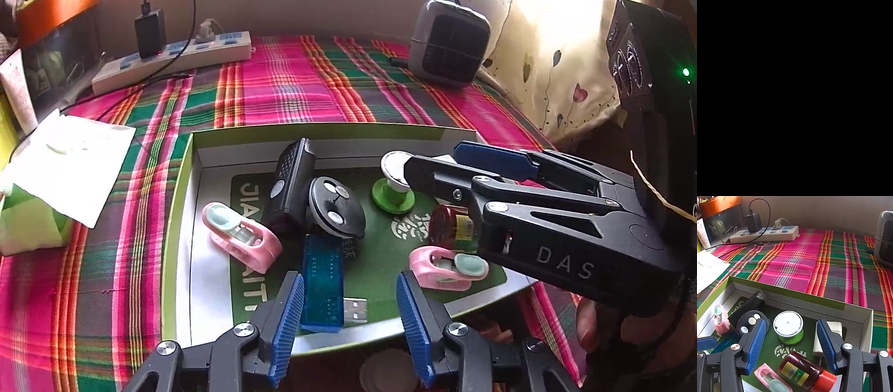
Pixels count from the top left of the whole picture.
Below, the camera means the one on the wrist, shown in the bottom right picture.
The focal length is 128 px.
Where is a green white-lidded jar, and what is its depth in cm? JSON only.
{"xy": [789, 327], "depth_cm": 13.9}
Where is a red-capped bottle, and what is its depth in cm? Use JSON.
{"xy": [807, 374], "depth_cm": 10.1}
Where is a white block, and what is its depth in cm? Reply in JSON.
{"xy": [837, 326], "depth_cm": 14.2}
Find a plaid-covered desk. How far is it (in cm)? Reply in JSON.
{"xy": [811, 267], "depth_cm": 26.5}
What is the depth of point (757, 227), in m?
0.407
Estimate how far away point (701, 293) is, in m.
0.255
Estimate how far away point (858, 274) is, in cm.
23.5
